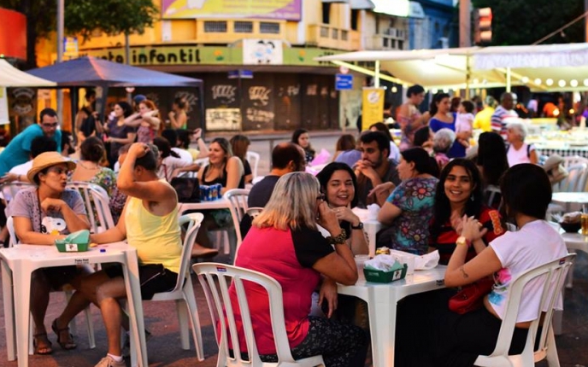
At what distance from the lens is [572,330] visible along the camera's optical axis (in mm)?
7307

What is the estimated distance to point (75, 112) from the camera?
24276 millimetres

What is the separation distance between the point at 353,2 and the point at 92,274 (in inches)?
1721

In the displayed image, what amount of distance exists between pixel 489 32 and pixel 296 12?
27803 mm

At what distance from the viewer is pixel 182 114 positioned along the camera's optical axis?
723 inches

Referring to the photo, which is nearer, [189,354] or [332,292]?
[332,292]

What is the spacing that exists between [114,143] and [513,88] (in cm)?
4199

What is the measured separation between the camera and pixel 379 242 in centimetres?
734

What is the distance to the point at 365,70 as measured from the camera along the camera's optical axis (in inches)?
791

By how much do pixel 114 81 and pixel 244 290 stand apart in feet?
43.6

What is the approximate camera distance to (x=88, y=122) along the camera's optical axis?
764 inches

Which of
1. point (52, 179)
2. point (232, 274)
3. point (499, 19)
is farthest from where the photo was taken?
point (499, 19)

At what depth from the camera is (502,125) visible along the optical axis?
15.1 metres

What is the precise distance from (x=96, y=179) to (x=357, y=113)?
42208 millimetres

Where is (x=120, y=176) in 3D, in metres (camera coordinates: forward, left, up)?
(6.27, 1.08, 0.04)

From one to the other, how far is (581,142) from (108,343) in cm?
1126

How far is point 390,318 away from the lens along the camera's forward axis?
501 centimetres

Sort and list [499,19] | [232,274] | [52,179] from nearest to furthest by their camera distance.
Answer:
[232,274] < [52,179] < [499,19]

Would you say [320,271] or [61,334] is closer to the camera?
[320,271]

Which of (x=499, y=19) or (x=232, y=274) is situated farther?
(x=499, y=19)

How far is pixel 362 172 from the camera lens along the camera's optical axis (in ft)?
27.5

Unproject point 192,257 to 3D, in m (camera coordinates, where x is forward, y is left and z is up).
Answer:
(8.43, 0.84, -0.62)

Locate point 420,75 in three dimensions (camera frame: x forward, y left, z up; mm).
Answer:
(21697, -2712, 2311)
